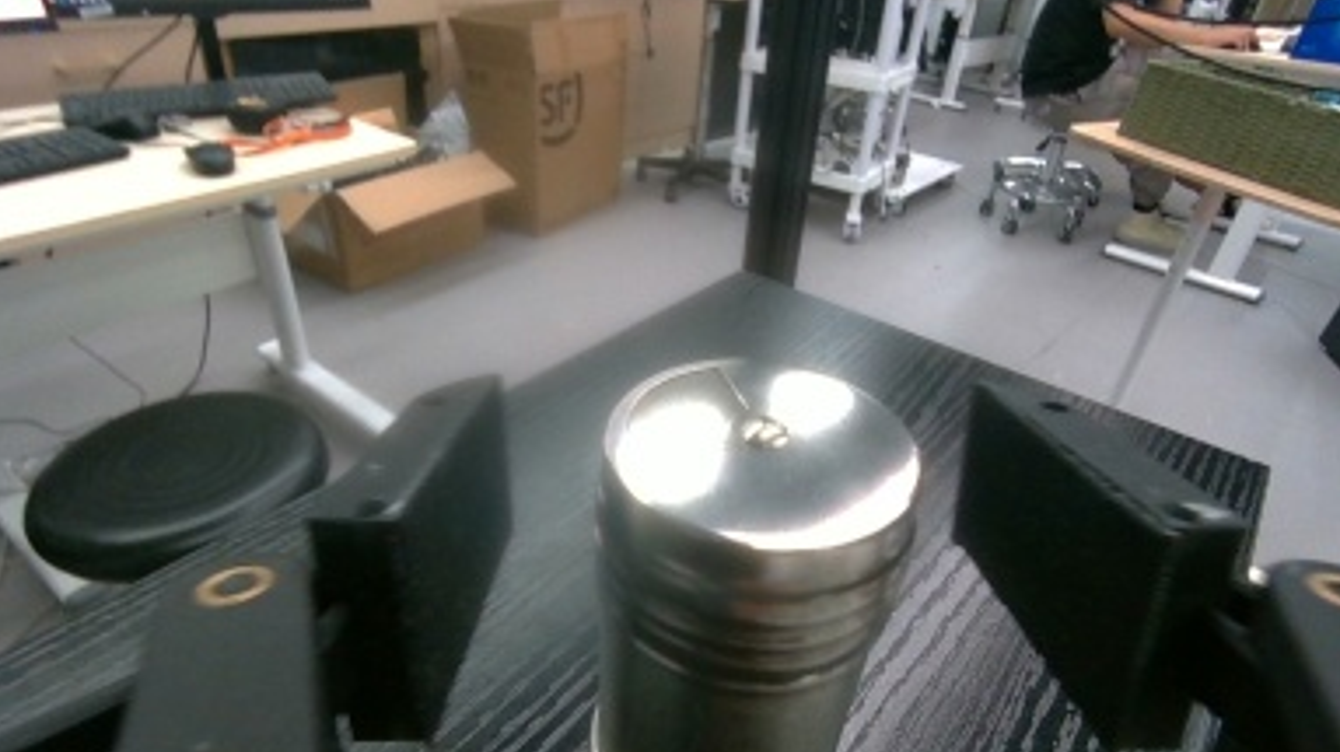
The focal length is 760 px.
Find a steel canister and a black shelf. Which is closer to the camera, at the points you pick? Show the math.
Steel canister: at (753, 592), depth ≈ 8.2 cm
Black shelf: at (935, 400), depth ≈ 25.3 cm
Comparison: 8.2 < 25.3
Answer: steel canister
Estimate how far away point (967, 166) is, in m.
3.47
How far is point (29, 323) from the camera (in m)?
1.29
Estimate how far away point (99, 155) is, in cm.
109.2
